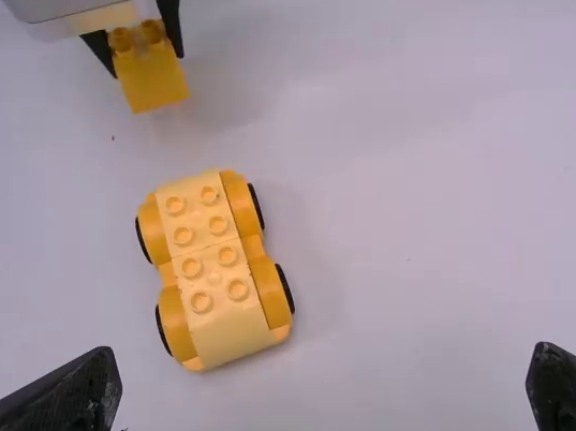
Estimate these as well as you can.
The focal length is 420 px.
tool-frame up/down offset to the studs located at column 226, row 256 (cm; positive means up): -2.6
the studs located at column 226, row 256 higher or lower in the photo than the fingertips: higher
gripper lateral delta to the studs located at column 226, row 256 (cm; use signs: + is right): -4.4
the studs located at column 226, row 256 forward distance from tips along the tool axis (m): 0.091
